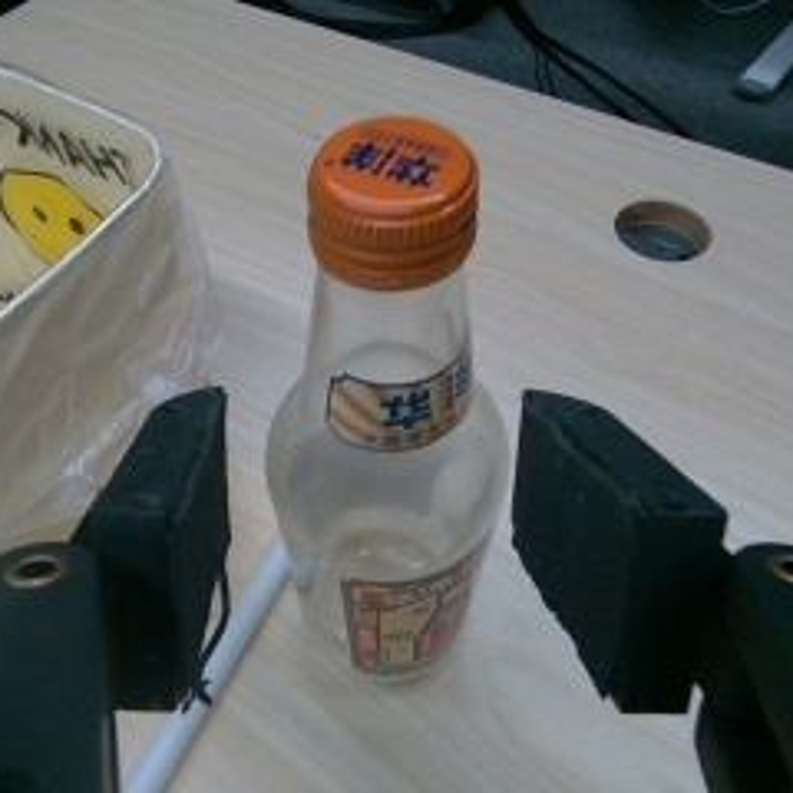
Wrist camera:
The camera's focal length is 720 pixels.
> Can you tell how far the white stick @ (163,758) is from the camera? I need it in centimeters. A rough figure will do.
25 cm
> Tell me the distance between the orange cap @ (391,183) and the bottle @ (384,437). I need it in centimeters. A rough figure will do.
5 cm
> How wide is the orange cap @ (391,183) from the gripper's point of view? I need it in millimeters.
26 mm
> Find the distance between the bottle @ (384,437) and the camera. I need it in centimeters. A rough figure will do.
15 cm
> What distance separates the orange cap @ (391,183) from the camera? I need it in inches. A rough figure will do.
4 in
